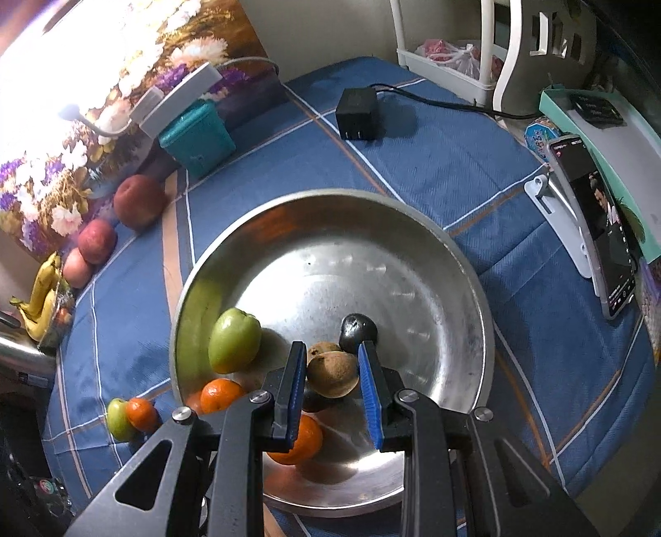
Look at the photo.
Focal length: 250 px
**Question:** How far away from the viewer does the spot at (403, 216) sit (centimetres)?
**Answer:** 16.6

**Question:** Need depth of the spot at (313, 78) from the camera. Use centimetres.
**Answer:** 33.1

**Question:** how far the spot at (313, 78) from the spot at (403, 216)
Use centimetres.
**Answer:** 36.0

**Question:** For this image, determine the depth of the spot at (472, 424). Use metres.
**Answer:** 0.062

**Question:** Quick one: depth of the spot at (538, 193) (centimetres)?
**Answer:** 17.4

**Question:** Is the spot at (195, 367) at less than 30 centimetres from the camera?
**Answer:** yes

